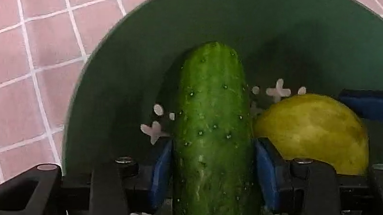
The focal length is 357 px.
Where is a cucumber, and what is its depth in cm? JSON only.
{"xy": [214, 139], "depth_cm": 13.2}
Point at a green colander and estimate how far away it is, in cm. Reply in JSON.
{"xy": [311, 10], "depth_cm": 20.1}
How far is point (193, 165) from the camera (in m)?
0.13
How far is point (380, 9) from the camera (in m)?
0.32
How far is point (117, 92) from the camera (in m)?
0.17
